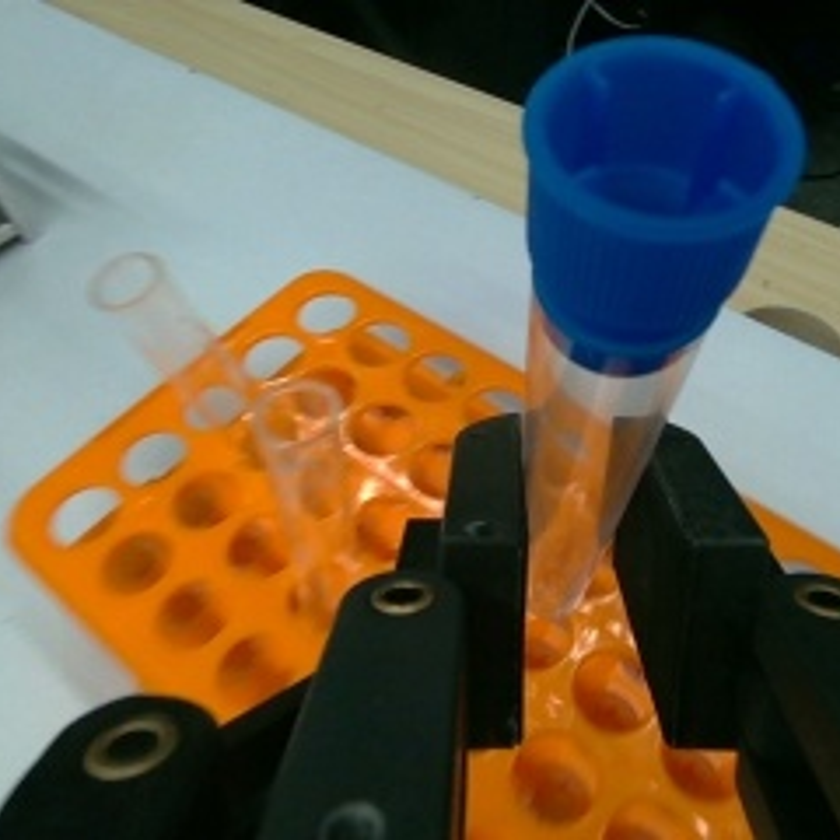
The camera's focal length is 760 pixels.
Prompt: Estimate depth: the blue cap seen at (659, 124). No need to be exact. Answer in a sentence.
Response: Along the camera's viewing axis, the blue cap seen at (659, 124) is 5 centimetres out.

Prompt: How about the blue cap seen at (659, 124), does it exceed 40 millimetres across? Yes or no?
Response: No

